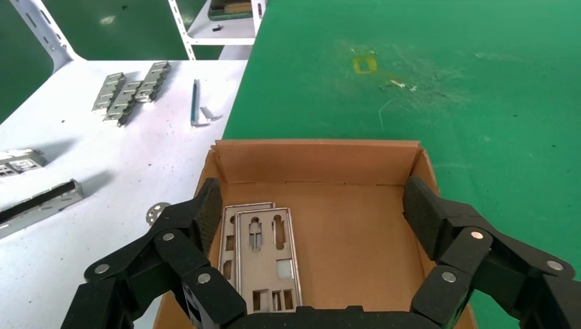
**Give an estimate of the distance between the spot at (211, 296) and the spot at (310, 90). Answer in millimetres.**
~326 millimeters

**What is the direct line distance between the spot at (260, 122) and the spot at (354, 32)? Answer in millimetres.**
~232 millimeters

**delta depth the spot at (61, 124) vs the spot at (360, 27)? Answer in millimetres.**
~77 millimeters

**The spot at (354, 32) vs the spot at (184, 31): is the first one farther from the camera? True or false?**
False

